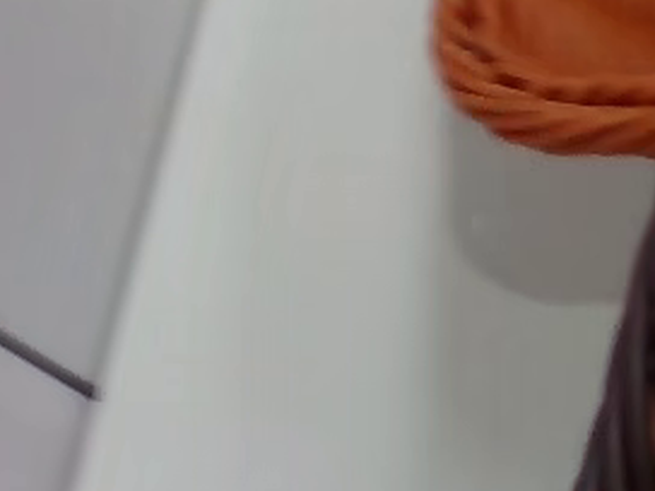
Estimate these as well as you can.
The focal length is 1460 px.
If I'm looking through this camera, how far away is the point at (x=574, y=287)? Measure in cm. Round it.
40 centimetres
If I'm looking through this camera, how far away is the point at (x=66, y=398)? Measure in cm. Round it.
45 centimetres
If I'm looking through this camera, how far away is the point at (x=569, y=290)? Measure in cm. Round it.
40 centimetres
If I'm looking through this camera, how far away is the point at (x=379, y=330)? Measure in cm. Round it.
42 centimetres
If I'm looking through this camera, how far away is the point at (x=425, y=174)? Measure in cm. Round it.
44 centimetres
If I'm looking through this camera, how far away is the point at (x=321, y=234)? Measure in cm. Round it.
45 centimetres
